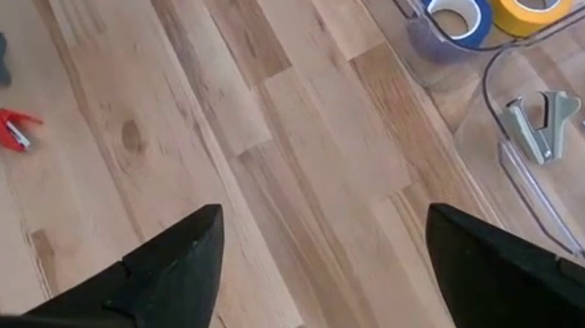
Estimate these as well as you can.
the point at (232, 59) z-depth: 15in.
distance camera to the point at (180, 49): 15in.
the point at (395, 241) distance from lens: 14in.
the point at (129, 63) depth estimate: 15in.
estimated depth of the point at (277, 118): 15in.
